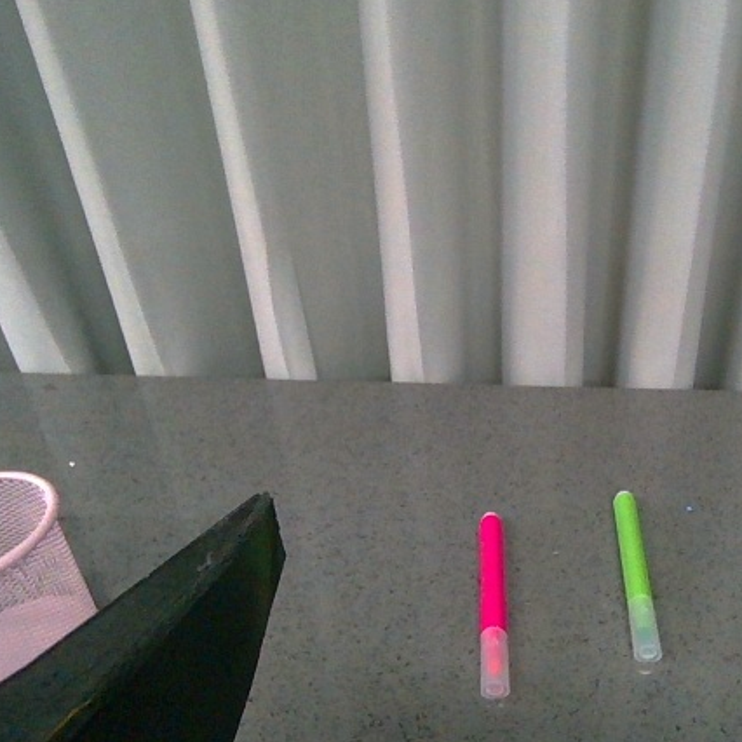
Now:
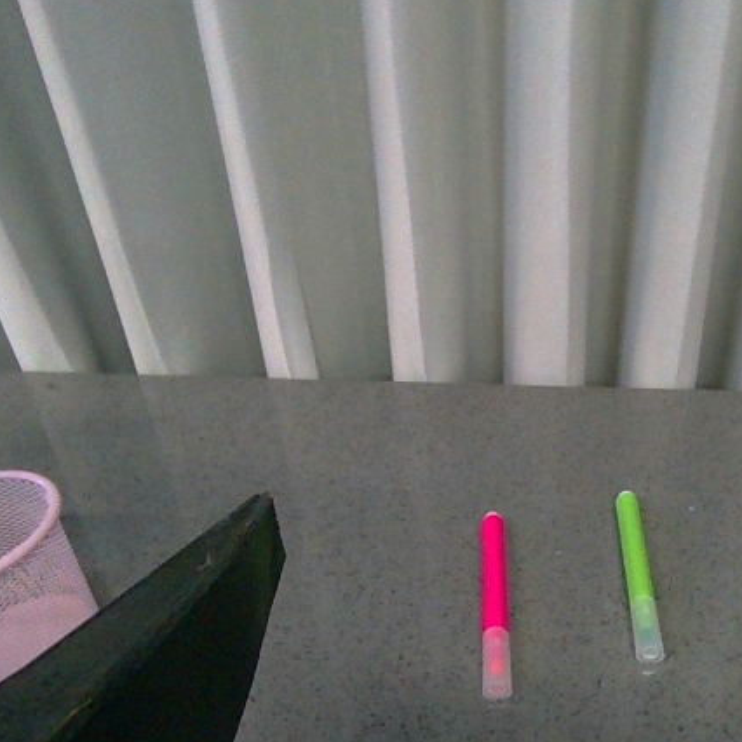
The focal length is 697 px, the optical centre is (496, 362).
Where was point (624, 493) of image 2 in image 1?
[622, 494]
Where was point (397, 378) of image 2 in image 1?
[396, 379]
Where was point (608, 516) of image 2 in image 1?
[606, 516]
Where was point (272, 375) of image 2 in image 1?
[270, 376]
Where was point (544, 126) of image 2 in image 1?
[541, 127]
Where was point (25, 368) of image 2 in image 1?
[23, 369]
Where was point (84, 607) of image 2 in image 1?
[82, 607]
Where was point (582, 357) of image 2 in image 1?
[580, 358]
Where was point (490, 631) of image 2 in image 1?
[488, 631]
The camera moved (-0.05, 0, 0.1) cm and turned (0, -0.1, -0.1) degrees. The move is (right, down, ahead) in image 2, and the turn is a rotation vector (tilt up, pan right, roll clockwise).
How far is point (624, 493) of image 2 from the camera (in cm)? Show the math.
In image 1: (622, 494)
Lens distortion: small
Without the rotation = (622, 494) rotated by (0, 0.1, 0.1) degrees = (623, 494)
Disparity in x = 623 − 624 = -1 px, too small to triangulate
Depth by eye ≈ 49.5 cm
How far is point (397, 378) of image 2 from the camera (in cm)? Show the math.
In image 1: (396, 379)
Lens distortion: small
Without the rotation = (396, 379) rotated by (0, 0.1, 0.1) degrees = (397, 379)
Disparity in y = 379 − 378 = 1 px, too small to triangulate
Depth by eye ≈ 67.4 cm
